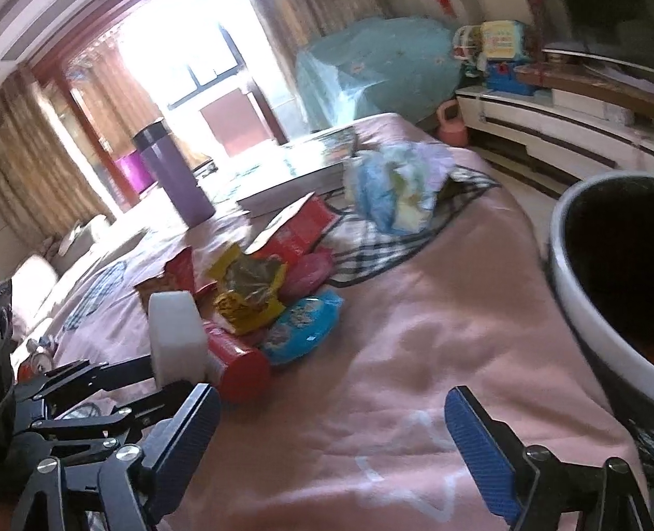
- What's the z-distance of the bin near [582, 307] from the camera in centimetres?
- approximately 11.1 centimetres
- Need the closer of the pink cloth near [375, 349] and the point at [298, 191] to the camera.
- the pink cloth near [375, 349]
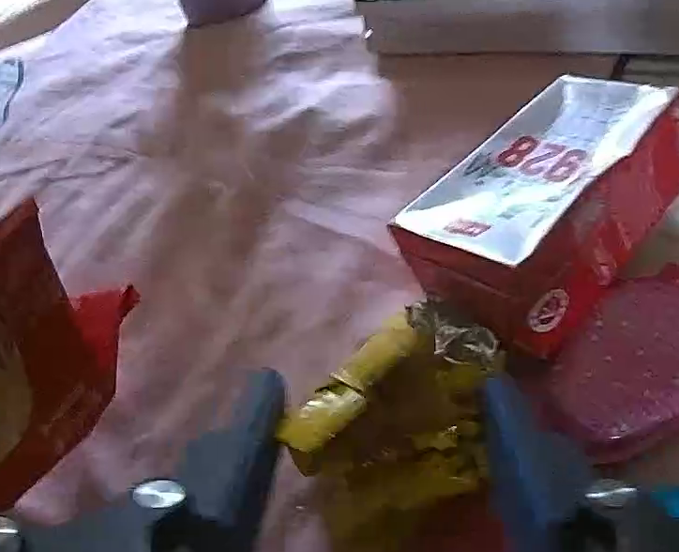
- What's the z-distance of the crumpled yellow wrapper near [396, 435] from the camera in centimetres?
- approximately 11.7 centimetres
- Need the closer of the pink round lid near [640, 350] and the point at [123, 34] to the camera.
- the pink round lid near [640, 350]
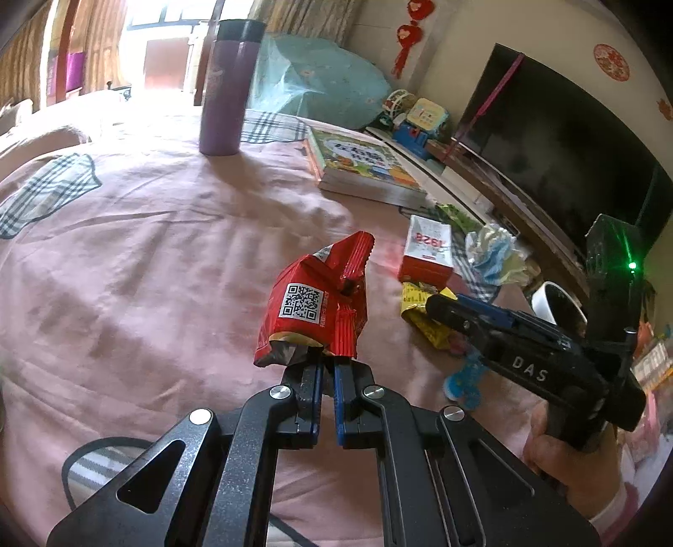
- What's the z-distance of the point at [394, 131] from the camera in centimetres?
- approximately 139.2 centimetres
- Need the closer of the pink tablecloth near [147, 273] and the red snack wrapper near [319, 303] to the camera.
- the red snack wrapper
